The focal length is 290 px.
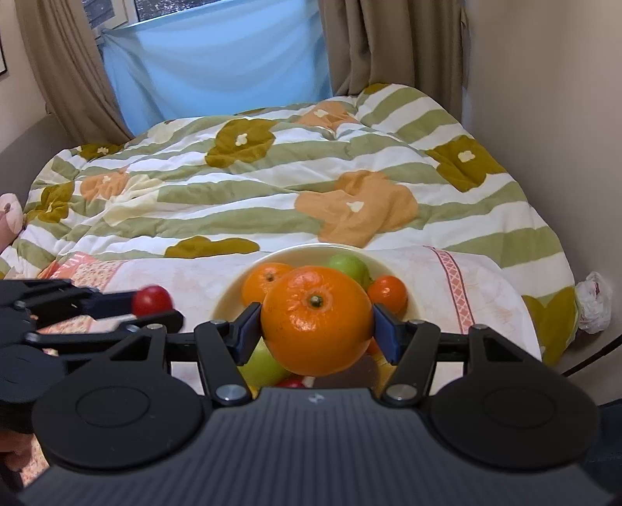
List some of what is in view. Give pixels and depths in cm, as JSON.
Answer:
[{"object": "green-striped floral quilt", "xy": [272, 187], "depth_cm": 73.7}, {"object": "tomato", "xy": [152, 300], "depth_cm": 17.0}, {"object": "blue sheet", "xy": [218, 62], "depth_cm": 115.4}, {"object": "bowl", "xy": [229, 294], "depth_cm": 27.2}]

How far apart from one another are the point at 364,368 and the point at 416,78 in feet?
4.190

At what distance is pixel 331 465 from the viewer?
0.037 m

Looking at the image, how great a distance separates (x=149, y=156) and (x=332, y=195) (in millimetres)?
779

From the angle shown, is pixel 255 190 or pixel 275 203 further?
pixel 255 190

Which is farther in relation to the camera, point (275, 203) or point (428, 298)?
point (275, 203)

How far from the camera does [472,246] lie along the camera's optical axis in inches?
20.04

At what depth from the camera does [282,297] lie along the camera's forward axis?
0.119 metres

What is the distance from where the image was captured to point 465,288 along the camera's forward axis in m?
0.274

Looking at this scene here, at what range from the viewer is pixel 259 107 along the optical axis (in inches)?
51.78

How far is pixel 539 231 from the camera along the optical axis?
479mm

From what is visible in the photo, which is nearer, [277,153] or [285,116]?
[277,153]

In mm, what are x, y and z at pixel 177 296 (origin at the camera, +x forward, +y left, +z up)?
(313, 163, -67)

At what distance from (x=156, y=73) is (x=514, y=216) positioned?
5.244ft

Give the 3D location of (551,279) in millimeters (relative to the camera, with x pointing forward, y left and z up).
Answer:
(419, -456, -77)

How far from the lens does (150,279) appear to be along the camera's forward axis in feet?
1.108

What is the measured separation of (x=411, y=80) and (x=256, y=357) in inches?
48.15

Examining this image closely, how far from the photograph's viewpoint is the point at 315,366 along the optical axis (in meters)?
0.112
